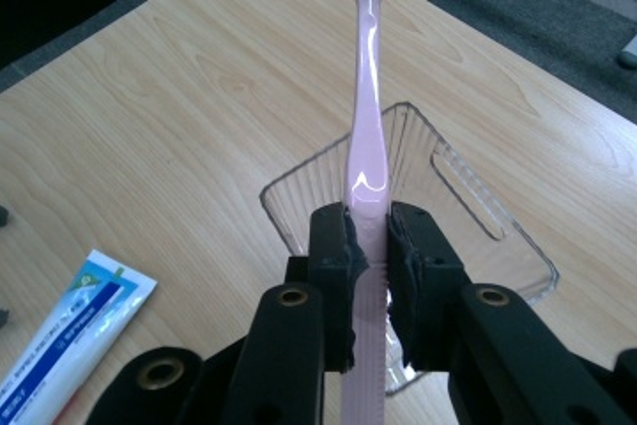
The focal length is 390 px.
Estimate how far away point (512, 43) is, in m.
1.151
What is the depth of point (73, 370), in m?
0.241
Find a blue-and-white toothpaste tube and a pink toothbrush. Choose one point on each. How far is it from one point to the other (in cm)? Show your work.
Blue-and-white toothpaste tube: at (107, 294), depth ≈ 26.6 cm
Pink toothbrush: at (367, 169), depth ≈ 10.5 cm
Gap across the image ≈ 18.1 cm
Depth gap = 26.6 − 10.5 = 16.1 cm
Straight-line distance = √(gap across the image² + depth gap²) = √(18.1² + 16.1²) = 24.2 cm
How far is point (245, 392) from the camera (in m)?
0.051
